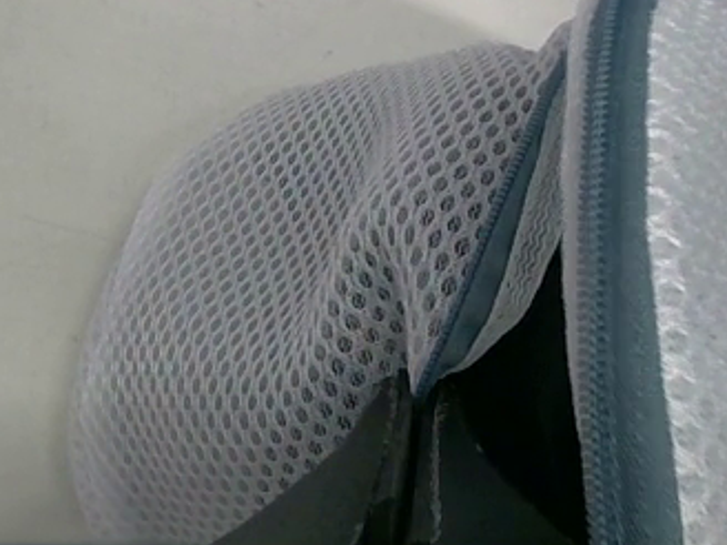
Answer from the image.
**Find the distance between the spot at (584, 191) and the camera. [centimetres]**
11.1

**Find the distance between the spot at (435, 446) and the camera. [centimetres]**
10.9

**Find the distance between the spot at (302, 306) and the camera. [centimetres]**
17.0

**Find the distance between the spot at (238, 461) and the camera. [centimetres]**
17.4

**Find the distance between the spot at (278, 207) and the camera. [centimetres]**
19.3

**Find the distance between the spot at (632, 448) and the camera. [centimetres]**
10.1

